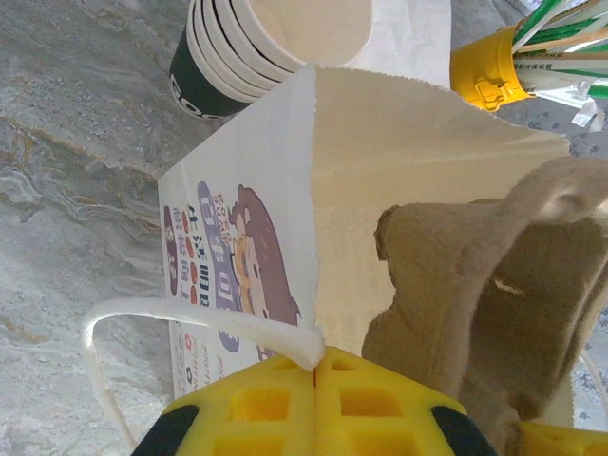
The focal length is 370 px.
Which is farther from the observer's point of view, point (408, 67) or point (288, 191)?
point (408, 67)

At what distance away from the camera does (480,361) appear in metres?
0.152

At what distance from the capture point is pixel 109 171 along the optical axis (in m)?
0.300

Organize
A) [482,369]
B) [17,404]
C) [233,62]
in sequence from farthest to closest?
[17,404] → [233,62] → [482,369]

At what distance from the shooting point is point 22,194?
0.268 metres

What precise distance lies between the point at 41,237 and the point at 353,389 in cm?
29.2

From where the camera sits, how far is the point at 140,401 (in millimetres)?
312

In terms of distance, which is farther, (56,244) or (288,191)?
(56,244)

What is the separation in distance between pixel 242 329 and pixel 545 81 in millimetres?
489

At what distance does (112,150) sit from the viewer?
0.301 meters

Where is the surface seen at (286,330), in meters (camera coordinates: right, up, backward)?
(-0.005, -0.023, -0.085)

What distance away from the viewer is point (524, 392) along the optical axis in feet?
0.477

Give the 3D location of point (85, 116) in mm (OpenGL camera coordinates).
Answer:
(-176, 88, -290)

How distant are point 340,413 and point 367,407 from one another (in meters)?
0.012

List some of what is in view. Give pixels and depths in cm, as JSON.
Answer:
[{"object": "takeout coffee", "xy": [407, 275], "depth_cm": 11.6}]

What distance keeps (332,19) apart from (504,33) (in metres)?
0.320

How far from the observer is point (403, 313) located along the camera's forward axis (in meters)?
0.119

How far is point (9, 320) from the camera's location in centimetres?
26.3
